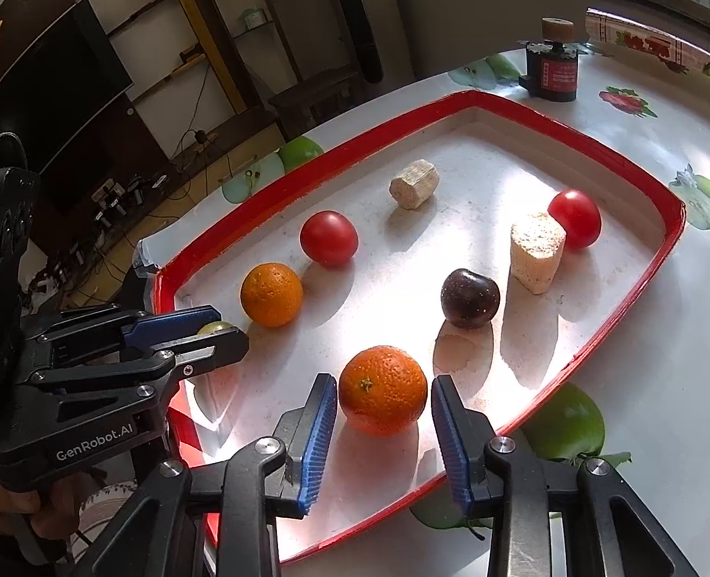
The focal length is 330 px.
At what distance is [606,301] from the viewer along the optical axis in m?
0.134

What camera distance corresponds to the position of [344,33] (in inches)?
58.53

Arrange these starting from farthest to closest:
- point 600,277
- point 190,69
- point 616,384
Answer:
point 190,69
point 600,277
point 616,384

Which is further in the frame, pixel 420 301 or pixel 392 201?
pixel 392 201

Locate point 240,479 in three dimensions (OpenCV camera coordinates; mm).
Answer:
(-28, 45, 65)

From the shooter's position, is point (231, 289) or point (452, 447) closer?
point (452, 447)

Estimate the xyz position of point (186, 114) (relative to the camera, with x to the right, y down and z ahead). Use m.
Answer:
(-1.022, -1.038, 1.582)

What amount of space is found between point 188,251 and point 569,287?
0.802 ft

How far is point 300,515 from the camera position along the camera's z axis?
0.065 meters

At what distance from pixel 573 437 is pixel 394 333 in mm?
100

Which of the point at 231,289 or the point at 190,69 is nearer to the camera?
the point at 231,289

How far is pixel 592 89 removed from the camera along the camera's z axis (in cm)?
26.1

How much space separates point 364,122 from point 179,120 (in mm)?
1893

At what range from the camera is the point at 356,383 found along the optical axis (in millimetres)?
118

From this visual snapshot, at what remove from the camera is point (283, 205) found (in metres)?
0.234

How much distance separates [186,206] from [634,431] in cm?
179.7

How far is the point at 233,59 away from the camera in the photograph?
1.441 meters

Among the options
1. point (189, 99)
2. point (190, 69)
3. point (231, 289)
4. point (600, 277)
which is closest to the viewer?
point (600, 277)

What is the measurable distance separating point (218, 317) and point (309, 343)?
0.059 meters

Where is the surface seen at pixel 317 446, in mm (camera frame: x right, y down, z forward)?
(-11, 45, 87)

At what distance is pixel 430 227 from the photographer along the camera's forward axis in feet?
0.642

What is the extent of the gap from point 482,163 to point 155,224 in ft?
5.581

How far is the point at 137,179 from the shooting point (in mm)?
1506
